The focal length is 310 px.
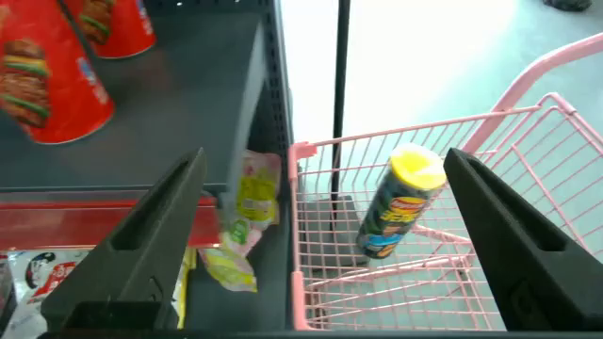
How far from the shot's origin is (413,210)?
14.72 inches

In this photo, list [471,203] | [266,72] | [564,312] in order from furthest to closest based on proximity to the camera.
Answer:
[266,72] → [471,203] → [564,312]

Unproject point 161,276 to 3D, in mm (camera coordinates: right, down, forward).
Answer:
(-38, 29, 83)

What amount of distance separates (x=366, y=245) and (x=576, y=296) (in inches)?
15.74

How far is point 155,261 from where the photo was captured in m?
0.079

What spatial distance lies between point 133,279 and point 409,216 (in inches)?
14.19

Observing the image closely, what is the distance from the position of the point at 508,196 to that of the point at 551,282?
0.101 ft

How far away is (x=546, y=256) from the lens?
7.3 cm

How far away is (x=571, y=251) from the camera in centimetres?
7.4

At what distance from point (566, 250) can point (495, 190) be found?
0.085ft

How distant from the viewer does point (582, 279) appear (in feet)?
0.222

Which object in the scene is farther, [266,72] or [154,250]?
[266,72]

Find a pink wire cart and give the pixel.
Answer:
[528,112]

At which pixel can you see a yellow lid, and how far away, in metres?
(418, 168), 0.342 metres

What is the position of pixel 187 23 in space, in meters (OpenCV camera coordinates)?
(-0.146, -0.184, 0.381)

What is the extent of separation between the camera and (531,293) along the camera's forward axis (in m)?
0.074

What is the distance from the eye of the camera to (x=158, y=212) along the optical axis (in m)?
0.089

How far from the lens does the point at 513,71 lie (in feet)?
5.722

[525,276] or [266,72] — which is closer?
[525,276]
